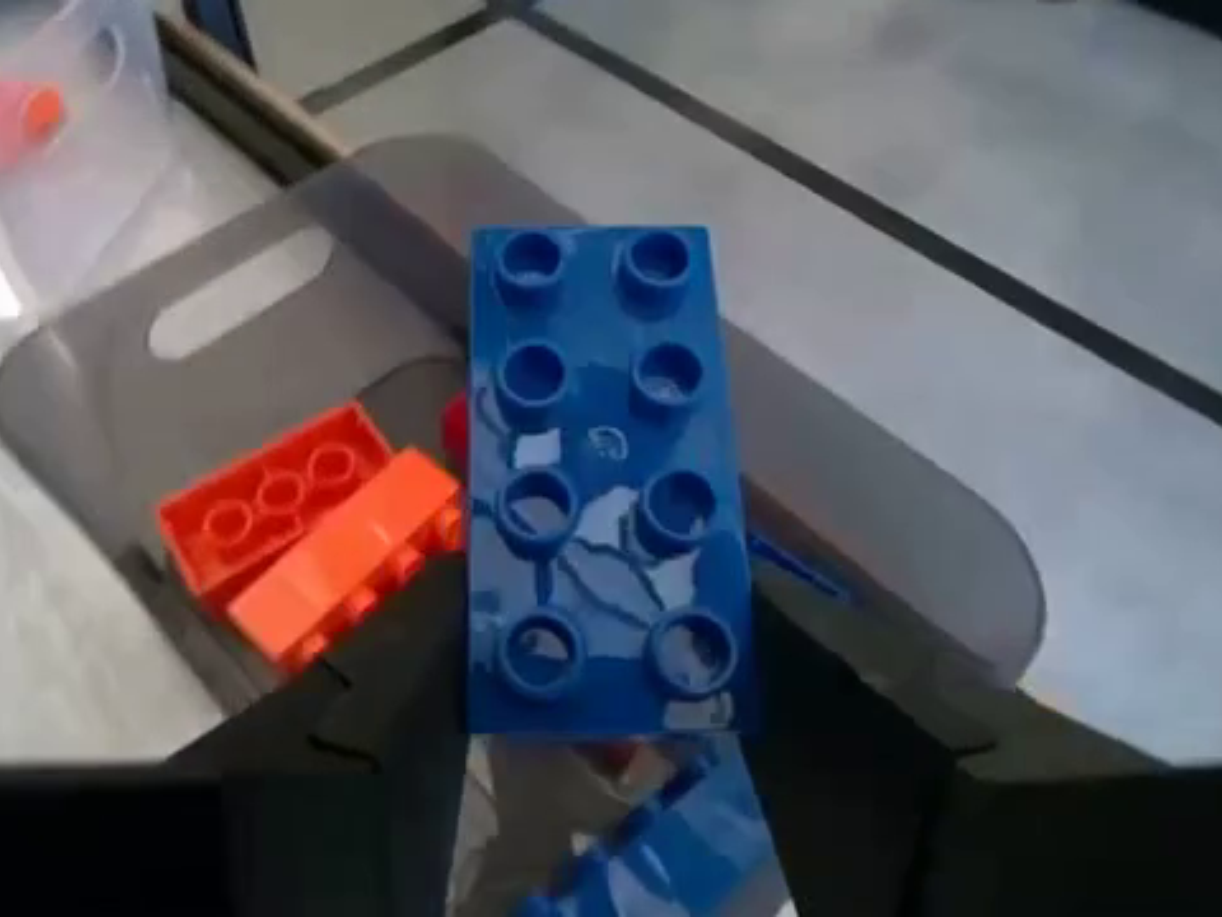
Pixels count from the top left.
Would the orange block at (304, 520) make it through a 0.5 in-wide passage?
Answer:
no
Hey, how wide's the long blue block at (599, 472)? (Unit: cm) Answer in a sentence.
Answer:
Width-wise, the long blue block at (599, 472) comes in at 3.1 cm.
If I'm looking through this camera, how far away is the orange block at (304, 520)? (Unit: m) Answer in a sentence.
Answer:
Seen from the camera, the orange block at (304, 520) lies at a depth of 0.218 m.
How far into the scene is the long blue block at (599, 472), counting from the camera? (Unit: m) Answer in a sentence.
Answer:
The long blue block at (599, 472) sits 0.095 m from the camera.
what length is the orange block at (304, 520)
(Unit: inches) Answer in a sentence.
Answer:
The object referred to as the orange block at (304, 520) is roughly 2.5 in long.
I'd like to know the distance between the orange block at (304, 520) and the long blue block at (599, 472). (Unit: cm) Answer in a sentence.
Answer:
The orange block at (304, 520) and the long blue block at (599, 472) sit about 13.9 cm from each other.
